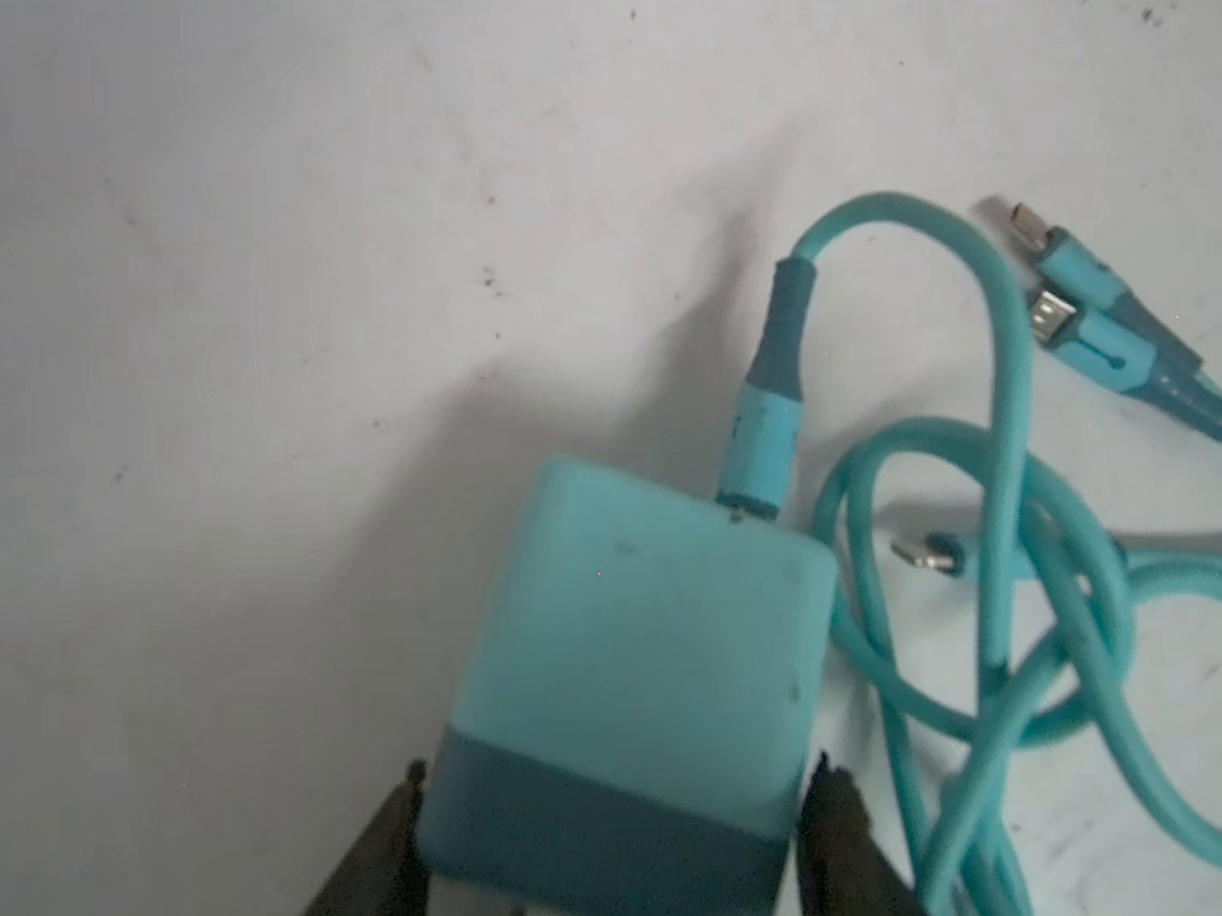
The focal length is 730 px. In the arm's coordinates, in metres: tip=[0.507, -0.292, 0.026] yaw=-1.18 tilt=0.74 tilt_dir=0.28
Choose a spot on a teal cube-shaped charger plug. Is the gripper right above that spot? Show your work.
Teal cube-shaped charger plug: at (642, 657)
Where the gripper would land: (601, 823)
Offset right in the picture ≈ 0.003 m
Offset up in the picture ≈ 0.019 m
Picture right, in the arm's axes = (cos(yaw), sin(yaw)) = (cos(-1.18), sin(-1.18)) = (0.381, -0.925)
Picture up, in the arm's axes = (-sin(yaw), cos(yaw)) = (0.925, 0.381)
Move = offset right × picture right + offset up × picture up = 0.003 × (0.381, -0.925) + 0.019 × (0.925, 0.381) = (0.019, 0.004) m
Goal = tip + move = (0.507, -0.292) + (0.019, 0.004) = (0.526, -0.288) m
Distance to move = √(0.019² + 0.004²) = 0.019 m
Lined up (within 0.02 m)? 0.019 < 0.02, so yes
